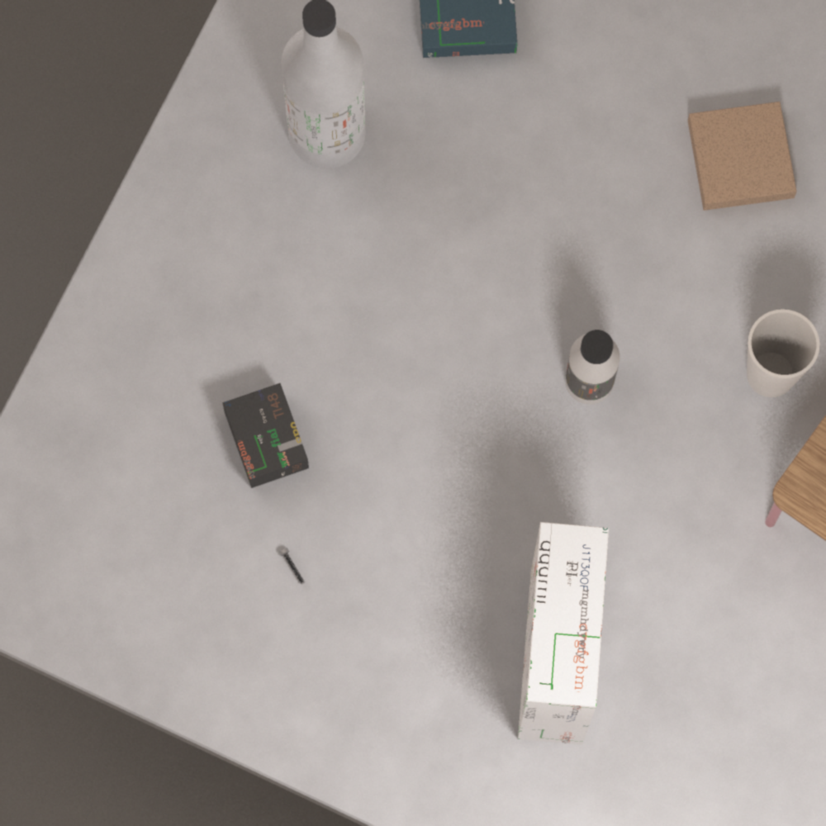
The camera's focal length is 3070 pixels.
Operator: Please tell me the depth of the box at pixel (563, 633) as seen from the camera. Use metres. Answer in a sentence.
Robot: The box at pixel (563, 633) lies at roughly 2.68 metres from the camera.
Operator: please estimate depth for the bottle at pixel (592, 367)
Use metres. Answer in a sentence.
Robot: The image puts the bottle at pixel (592, 367) at a depth of 2.86 metres.
Operator: From the camera, how far is the point at (652, 402) in metres? Answer in a sentence.
Robot: The camera sees the point at (652, 402) at a depth of 2.96 metres.
Operator: the depth at the point at (776, 329) in metres? Answer in a sentence.
Robot: The depth of the point at (776, 329) is 2.91 metres.
Operator: How far into the scene is the point at (275, 199), counting from the camera in metres? Answer in a sentence.
Robot: Measured from the camera, the point at (275, 199) is 3.01 metres away.
Operator: Let me know the depth of the point at (760, 187). Use metres. Answer in a sentence.
Robot: Judging by eye, the point at (760, 187) is 2.99 metres from the camera.
Operator: Checking: how far is the point at (43, 277) from my camera right now in metres? Answer in a sentence.
Robot: The distance between the lens and the point at (43, 277) is 3.67 metres.
Operator: is the point at (182, 130) closer than 1 metre to the camera
Robot: No.
